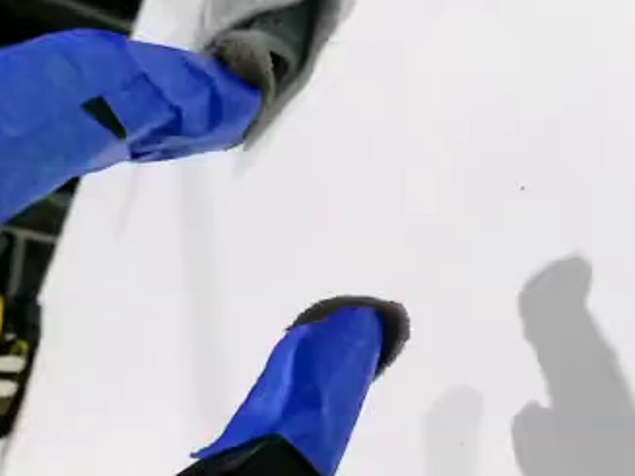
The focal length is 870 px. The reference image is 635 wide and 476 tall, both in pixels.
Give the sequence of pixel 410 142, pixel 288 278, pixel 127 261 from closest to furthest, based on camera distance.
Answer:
pixel 410 142
pixel 288 278
pixel 127 261

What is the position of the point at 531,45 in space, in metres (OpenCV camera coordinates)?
(0.041, -0.037, 0.166)

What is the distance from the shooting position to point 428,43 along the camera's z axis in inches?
8.13

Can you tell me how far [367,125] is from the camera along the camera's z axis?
22.8 centimetres

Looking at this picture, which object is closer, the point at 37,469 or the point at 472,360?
the point at 472,360

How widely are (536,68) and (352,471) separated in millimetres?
96

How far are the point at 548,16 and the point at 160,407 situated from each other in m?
0.232

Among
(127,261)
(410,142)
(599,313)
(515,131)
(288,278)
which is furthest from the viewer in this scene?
(127,261)

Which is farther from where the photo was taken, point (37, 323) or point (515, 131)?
point (37, 323)

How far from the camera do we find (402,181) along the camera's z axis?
203 millimetres

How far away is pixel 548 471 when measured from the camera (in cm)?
13.6

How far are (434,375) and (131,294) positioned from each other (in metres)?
0.276

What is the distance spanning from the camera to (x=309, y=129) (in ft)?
0.875

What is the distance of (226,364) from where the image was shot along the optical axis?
28.7 centimetres

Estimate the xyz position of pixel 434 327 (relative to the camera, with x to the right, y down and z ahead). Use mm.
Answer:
(23, 18, 176)

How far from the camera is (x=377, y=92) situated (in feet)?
0.744

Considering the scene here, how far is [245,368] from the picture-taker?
0.269 meters

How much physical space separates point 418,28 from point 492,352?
9.2 cm

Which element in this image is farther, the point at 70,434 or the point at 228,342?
the point at 70,434

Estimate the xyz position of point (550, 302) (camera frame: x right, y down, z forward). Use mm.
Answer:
(39, 11, 144)

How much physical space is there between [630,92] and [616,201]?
1.8 cm

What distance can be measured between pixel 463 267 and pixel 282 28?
13.8 cm

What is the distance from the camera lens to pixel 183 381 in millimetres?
324
